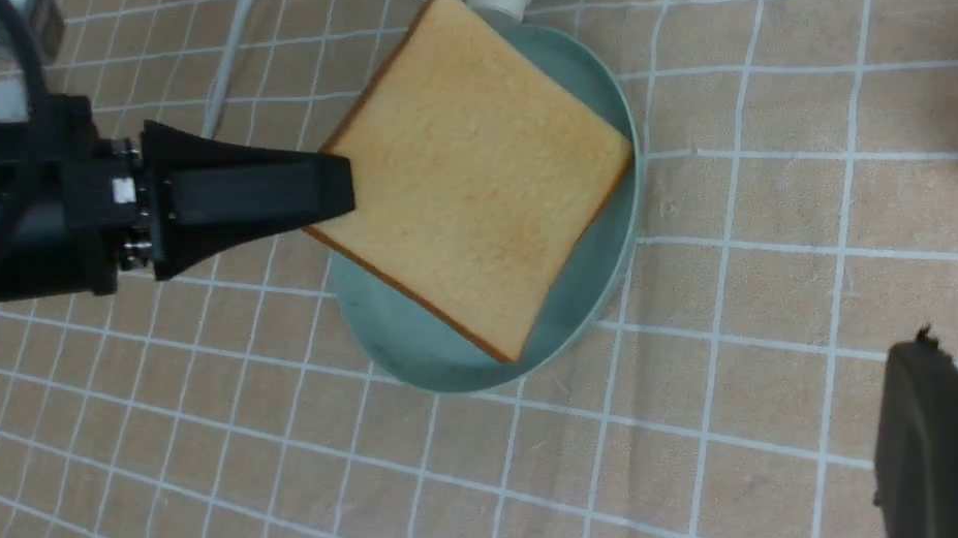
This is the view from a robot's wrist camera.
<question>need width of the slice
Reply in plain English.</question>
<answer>Approximately 111 mm.</answer>
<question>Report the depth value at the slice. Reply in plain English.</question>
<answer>About 397 mm.</answer>
